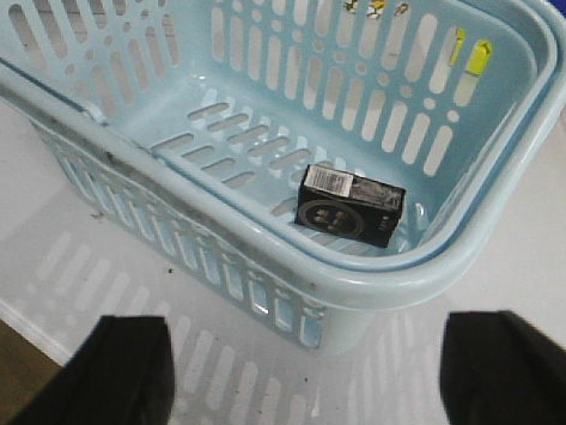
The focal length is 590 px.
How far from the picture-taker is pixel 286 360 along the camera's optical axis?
40.4 cm

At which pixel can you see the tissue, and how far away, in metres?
[352,206], 0.406 metres

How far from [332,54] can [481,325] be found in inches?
14.02

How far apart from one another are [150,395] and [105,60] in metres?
0.383

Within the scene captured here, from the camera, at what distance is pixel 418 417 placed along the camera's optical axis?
1.276 feet

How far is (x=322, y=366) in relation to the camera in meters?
0.403

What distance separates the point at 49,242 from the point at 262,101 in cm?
20.8

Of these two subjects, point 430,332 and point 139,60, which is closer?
point 430,332

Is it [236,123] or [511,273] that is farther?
[236,123]

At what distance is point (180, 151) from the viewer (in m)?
0.486

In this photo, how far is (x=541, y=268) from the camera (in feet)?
1.487

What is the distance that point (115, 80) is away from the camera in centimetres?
45.5

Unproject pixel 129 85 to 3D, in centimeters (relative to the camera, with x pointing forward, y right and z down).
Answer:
(47.3, -12.3, -10.2)

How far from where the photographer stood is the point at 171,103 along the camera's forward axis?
0.512 metres

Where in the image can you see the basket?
(24, 44)

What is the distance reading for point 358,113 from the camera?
0.455 metres

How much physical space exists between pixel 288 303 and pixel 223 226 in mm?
127

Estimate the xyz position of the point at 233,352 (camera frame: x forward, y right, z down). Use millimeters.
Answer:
(405, -33, 95)

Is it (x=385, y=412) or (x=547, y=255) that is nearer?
(x=385, y=412)
